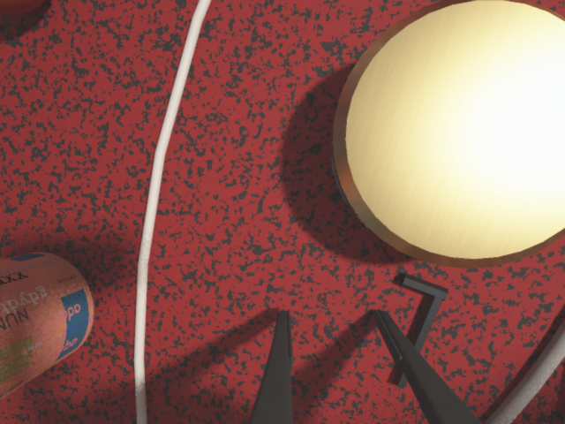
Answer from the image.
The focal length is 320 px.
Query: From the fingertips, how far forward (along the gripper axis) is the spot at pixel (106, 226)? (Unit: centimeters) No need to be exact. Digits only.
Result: 3
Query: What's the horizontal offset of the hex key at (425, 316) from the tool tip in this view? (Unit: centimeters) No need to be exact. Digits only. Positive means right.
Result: 4
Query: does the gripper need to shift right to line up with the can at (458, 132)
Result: yes
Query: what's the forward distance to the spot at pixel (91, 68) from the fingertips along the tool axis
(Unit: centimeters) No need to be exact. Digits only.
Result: 4
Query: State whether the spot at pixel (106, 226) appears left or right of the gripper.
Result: left
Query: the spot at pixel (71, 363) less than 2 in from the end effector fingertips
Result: no
